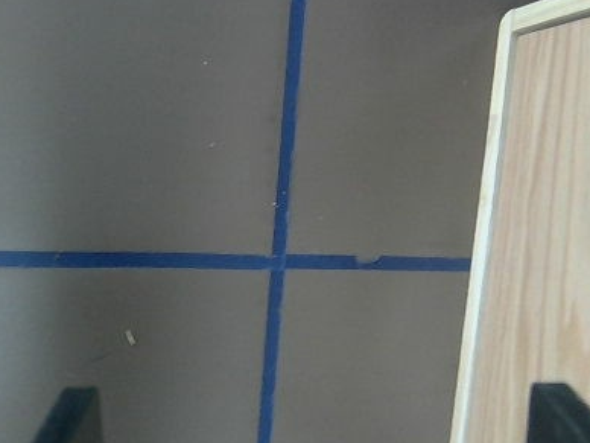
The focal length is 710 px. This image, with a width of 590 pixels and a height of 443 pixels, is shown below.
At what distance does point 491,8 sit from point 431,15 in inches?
1.71

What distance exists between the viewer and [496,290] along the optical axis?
47.2 cm

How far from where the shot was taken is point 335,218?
1.545 ft

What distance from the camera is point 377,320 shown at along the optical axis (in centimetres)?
48.7

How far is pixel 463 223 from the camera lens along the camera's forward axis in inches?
19.46

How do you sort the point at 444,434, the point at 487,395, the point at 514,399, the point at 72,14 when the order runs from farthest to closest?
the point at 444,434 > the point at 487,395 > the point at 514,399 > the point at 72,14

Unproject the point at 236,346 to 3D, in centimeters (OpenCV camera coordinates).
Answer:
(-3.8, 8.2, 46.4)

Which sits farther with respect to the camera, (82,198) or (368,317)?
(368,317)

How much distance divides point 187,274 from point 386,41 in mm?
198

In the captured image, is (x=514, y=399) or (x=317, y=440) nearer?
(x=514, y=399)

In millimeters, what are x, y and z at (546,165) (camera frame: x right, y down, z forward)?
(148, -33, 428)

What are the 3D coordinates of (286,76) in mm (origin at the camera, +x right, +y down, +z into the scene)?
(-5, -91, 452)

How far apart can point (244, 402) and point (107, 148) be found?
188 millimetres

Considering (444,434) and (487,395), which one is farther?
(444,434)

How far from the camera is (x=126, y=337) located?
446mm

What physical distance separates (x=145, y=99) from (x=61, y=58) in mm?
54

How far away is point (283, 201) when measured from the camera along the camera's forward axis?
461 mm

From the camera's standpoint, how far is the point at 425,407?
504 millimetres

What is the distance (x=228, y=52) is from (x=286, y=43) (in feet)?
0.122

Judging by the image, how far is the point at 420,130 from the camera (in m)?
0.478

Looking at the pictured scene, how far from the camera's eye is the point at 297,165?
1.511ft

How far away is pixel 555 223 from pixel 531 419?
0.292 metres

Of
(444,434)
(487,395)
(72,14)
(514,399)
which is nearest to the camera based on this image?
(72,14)
